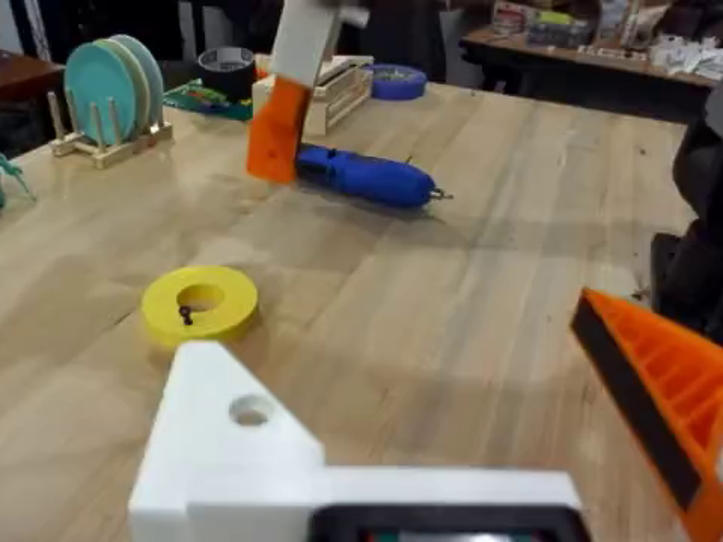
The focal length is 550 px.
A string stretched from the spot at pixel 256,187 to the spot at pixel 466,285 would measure 10.4 in.
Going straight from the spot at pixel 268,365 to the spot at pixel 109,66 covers 17.3 in.
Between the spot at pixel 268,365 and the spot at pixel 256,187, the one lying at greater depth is the spot at pixel 256,187.
